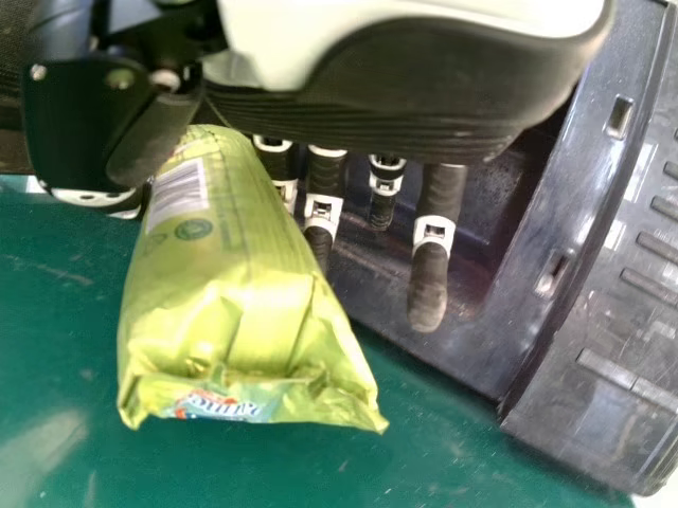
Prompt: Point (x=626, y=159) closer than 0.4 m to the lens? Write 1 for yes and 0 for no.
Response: 1

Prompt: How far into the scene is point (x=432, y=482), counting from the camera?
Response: 0.141 m.

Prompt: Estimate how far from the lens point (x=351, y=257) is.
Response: 0.236 m.

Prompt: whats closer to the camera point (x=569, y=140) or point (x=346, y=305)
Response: Point (x=569, y=140).

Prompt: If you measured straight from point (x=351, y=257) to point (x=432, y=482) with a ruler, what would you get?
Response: 0.134 m.

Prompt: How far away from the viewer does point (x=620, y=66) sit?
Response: 0.174 m.

